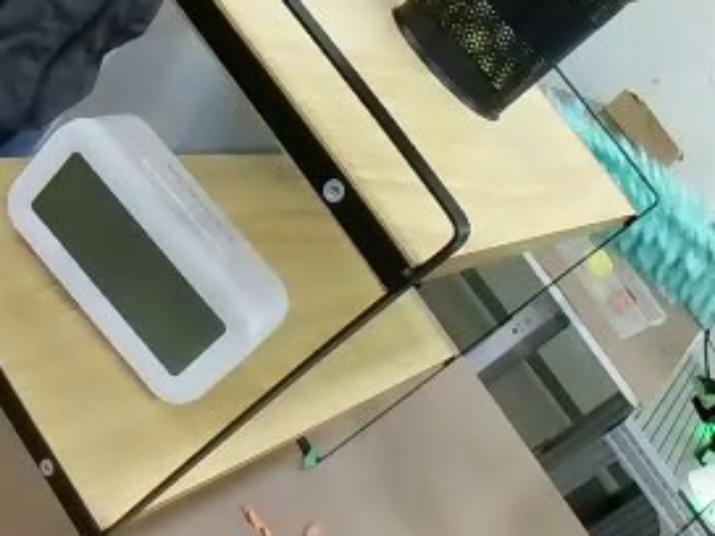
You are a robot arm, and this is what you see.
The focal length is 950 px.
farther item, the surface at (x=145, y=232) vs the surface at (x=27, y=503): surface at (x=27, y=503)
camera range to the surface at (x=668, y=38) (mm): 3422
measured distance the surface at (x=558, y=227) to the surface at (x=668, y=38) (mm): 3273
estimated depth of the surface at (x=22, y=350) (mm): 402
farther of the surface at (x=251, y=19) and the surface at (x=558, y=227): surface at (x=558, y=227)
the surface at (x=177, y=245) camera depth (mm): 425
